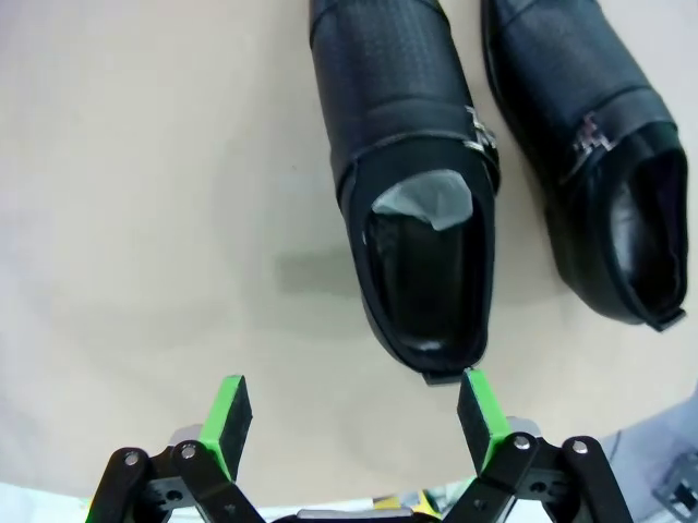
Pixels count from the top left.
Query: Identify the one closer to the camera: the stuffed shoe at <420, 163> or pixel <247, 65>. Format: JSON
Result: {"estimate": "stuffed shoe at <420, 163>"}
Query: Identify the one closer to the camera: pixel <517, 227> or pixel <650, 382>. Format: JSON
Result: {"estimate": "pixel <517, 227>"}
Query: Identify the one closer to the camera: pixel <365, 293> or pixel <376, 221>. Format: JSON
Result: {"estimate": "pixel <365, 293>"}
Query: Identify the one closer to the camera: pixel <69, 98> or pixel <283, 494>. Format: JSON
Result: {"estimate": "pixel <69, 98>"}
